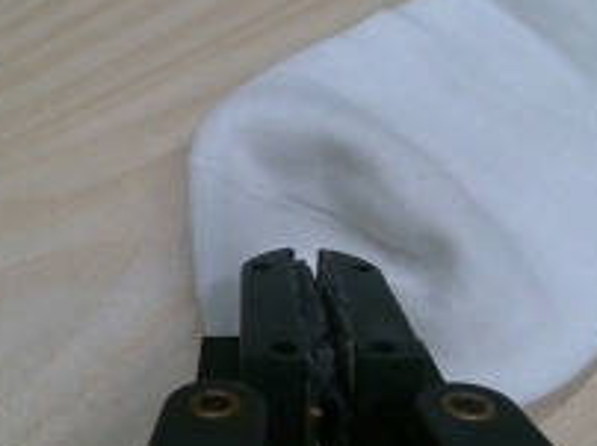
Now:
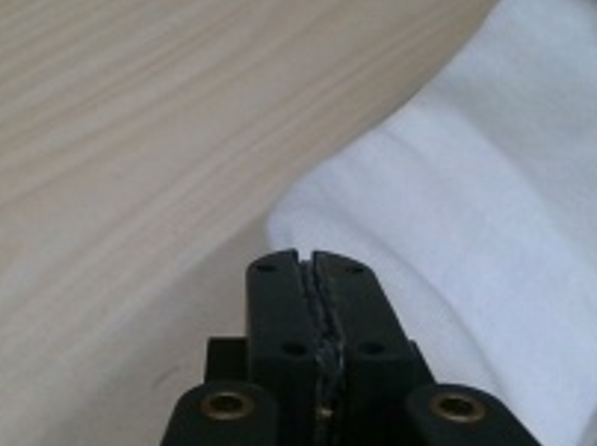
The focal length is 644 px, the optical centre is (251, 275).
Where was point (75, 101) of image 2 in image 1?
[219, 31]
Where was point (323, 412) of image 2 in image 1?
on the gripper
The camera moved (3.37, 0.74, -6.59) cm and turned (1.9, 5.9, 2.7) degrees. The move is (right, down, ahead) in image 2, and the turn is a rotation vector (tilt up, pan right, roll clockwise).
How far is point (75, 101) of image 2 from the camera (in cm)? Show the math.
Match in image 1: (219, 31)
Lens distortion: small
Corrected for the turn = (219, 31) rotated by (-1.9, -5.9, -2.7) degrees = (142, 56)
Parallax in x = 142 - 75 = 67 px
Pixels from centre = 142 - 251 = -109 px
Depth = (focal length * move right - pixels from centre * move ahead) / parallax = (644 * 3.37 - (-109) * (-6.59)) / 67 = (2170.28 - 718.31) / 67 = 1451.97 / 67 = 21.7 cm
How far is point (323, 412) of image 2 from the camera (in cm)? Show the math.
Match in image 1: it moves with the camera, so can't triangulate
Depth: about 7.9 cm
